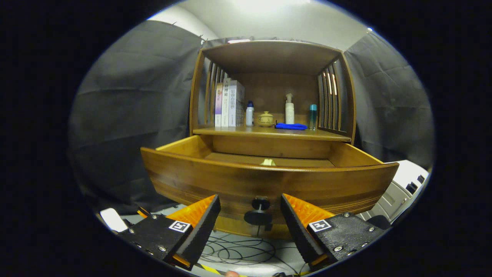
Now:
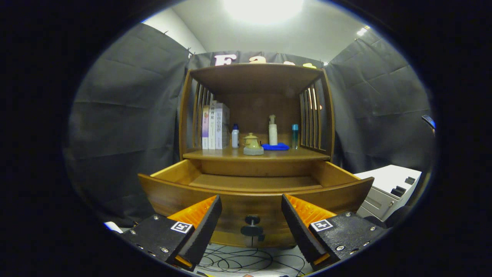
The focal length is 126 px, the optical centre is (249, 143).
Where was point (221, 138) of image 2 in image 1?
[235, 115]
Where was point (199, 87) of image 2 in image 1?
[212, 65]
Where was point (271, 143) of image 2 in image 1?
[287, 122]
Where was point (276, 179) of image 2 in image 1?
[291, 160]
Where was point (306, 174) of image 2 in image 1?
[323, 157]
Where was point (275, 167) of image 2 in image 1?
[290, 147]
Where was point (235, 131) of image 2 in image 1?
[250, 109]
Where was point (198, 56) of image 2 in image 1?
[211, 42]
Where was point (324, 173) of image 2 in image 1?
[343, 156]
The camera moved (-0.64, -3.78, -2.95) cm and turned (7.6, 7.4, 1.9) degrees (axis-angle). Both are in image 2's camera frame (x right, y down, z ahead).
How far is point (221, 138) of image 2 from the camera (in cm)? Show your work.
In image 1: (235, 115)
Lens distortion: too large to triangulate
Estimated depth ≈ 59.2 cm
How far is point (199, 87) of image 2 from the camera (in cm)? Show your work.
In image 1: (212, 65)
Lens distortion: too large to triangulate
Estimated depth ≈ 50.6 cm
